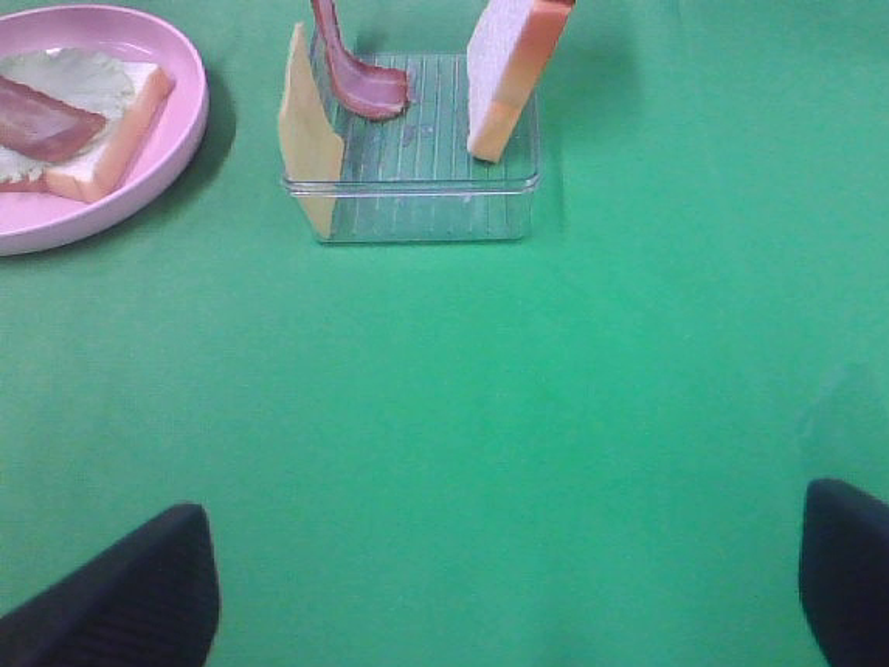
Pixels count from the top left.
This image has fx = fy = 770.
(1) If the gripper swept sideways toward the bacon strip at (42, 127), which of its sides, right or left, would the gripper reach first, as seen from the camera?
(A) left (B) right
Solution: (B) right
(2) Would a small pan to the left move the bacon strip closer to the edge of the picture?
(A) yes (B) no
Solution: (B) no
